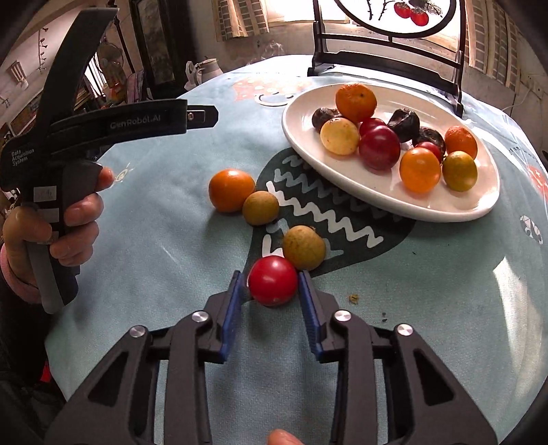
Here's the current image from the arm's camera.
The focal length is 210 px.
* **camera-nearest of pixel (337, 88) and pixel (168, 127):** Pixel (168, 127)
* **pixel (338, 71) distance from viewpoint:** 39.8 cm
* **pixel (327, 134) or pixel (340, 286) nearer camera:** Pixel (340, 286)
